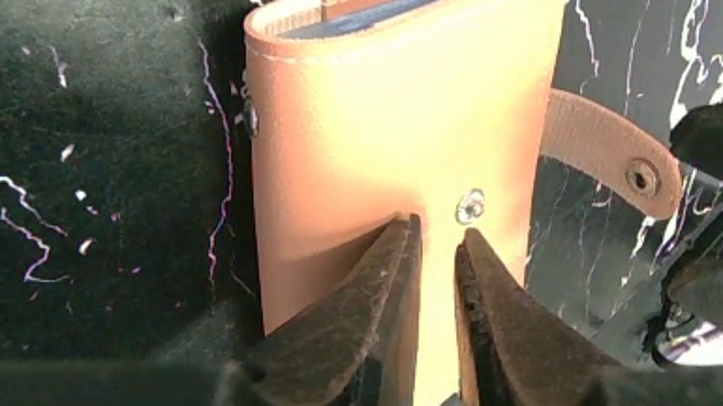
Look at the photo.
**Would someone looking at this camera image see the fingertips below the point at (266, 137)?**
yes

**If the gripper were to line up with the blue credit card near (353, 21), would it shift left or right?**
left

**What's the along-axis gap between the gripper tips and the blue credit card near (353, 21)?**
roughly 1.4 cm

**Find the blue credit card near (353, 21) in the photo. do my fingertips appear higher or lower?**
lower

